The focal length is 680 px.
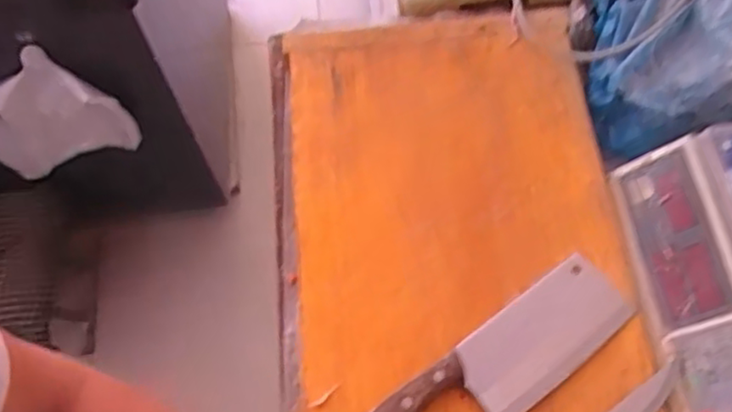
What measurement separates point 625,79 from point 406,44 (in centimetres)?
26.9

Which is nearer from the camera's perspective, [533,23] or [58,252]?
[533,23]

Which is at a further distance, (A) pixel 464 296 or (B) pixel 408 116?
(B) pixel 408 116

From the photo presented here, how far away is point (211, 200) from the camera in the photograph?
1604 millimetres

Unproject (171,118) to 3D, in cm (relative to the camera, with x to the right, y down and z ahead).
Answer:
(-39.2, -17.5, 136.8)

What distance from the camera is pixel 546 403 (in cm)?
67.1

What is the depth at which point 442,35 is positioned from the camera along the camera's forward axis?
88.2 cm

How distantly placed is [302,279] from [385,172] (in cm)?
16.1

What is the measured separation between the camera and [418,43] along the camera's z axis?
877mm

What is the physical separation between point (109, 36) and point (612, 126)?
2.630ft

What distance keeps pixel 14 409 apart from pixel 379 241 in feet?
1.456

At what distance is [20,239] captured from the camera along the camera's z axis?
1548 mm

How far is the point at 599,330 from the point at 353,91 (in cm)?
40.0

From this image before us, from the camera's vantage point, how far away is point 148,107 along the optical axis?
132.7cm

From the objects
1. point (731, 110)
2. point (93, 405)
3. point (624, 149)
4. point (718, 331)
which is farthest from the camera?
point (624, 149)

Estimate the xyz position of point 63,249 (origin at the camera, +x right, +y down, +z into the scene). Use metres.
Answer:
(-0.764, 0.110, 1.700)

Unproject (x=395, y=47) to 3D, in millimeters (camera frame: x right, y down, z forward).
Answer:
(37, -202, 879)

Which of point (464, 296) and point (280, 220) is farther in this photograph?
point (280, 220)

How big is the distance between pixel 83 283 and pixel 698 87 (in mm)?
1682

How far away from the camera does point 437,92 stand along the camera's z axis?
0.850 metres

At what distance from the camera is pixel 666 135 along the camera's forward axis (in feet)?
2.555

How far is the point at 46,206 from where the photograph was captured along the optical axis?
1.511 metres

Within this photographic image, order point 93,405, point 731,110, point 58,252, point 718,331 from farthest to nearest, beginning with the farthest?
point 58,252, point 731,110, point 718,331, point 93,405
